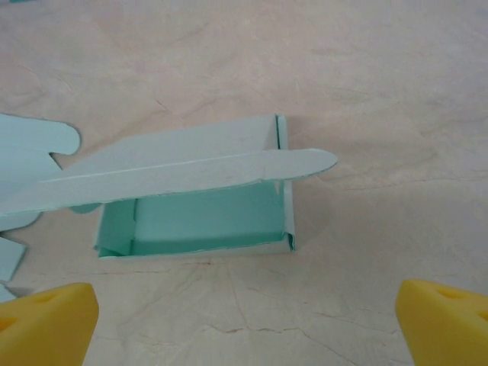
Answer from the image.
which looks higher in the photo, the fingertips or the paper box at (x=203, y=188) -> the paper box at (x=203, y=188)
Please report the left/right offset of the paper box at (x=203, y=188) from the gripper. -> 0.7 in left
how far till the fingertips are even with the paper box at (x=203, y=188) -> 1.8 in
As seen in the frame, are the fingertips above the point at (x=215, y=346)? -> yes
